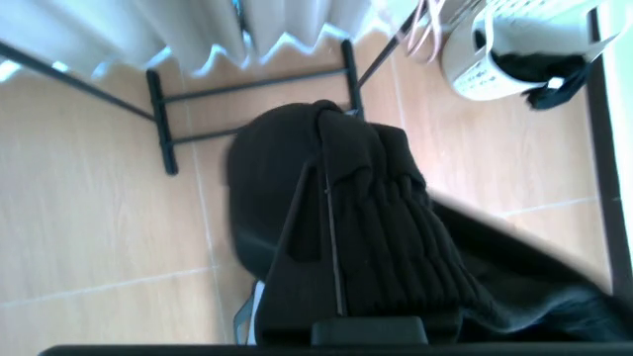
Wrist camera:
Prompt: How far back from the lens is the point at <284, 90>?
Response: 1.29m

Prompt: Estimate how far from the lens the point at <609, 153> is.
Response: 1.34m

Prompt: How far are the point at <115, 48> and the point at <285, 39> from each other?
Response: 0.60m

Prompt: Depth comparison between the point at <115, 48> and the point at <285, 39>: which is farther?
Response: the point at <285, 39>

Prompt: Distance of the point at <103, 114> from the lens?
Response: 1.23m

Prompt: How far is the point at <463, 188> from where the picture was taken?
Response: 1.36m

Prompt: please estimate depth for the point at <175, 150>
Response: 1.25m

